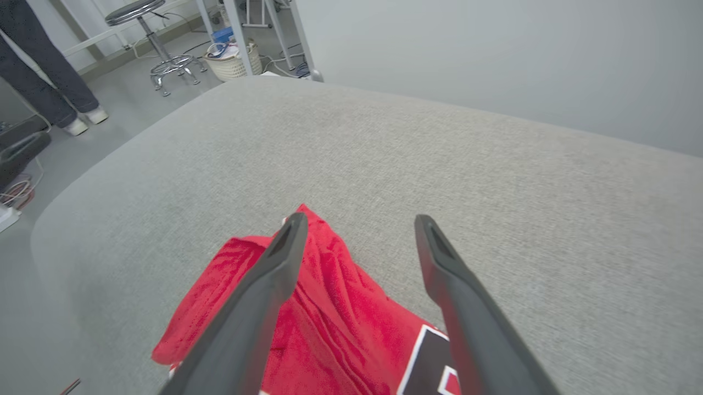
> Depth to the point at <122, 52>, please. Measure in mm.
2729
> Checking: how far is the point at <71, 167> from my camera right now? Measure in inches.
64.4
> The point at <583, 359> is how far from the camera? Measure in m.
0.159
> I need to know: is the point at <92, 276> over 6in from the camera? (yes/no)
yes
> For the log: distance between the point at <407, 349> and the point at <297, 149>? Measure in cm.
26.8
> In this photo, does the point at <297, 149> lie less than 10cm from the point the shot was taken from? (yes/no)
no
